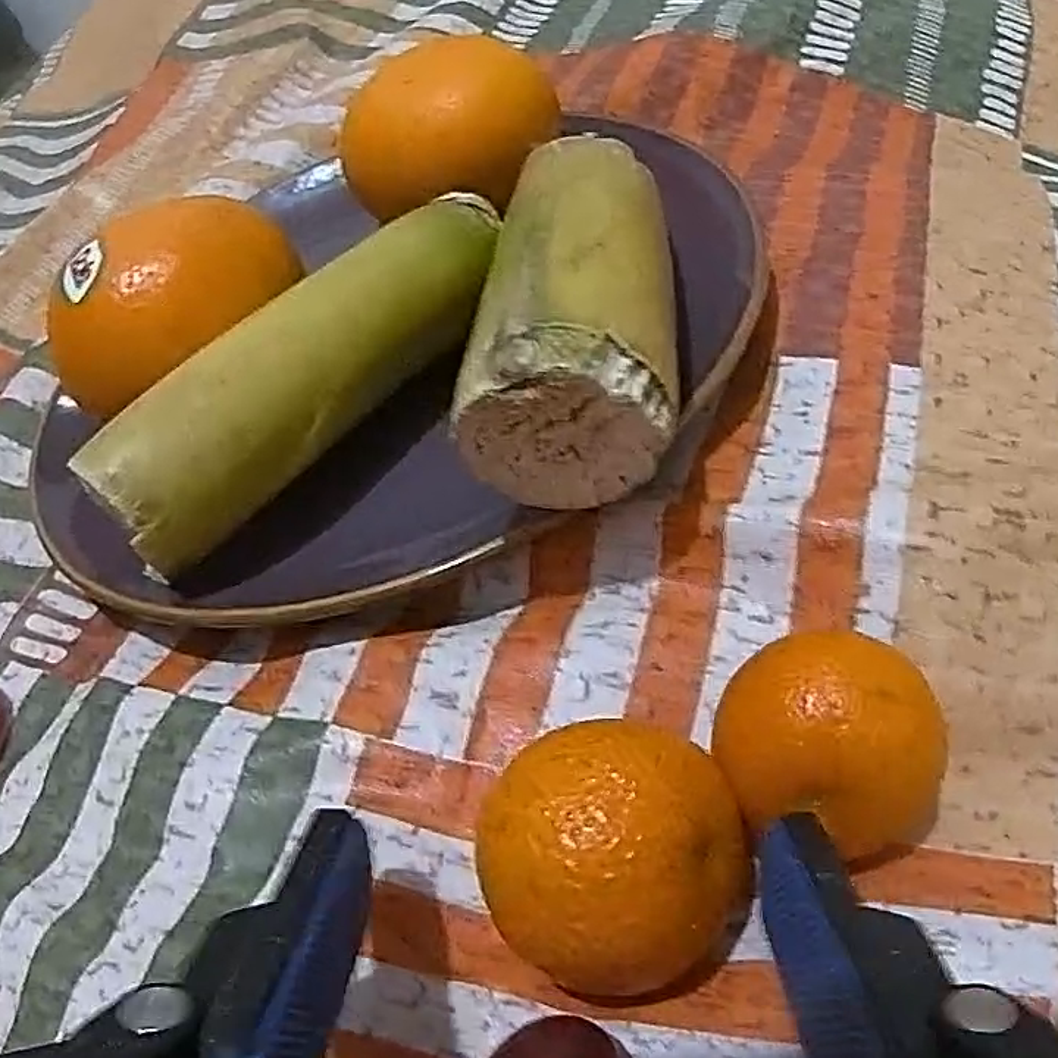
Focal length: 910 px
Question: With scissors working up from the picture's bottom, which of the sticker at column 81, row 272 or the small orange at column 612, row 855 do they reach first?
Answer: The small orange.

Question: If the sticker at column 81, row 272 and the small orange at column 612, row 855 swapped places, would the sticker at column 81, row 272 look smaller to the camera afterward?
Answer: No.

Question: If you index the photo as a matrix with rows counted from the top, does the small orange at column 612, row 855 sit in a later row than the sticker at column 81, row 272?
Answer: Yes.

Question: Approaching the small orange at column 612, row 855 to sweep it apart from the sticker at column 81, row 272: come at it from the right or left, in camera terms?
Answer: Left.

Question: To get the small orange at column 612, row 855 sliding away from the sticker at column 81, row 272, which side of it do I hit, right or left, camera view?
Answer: Left.

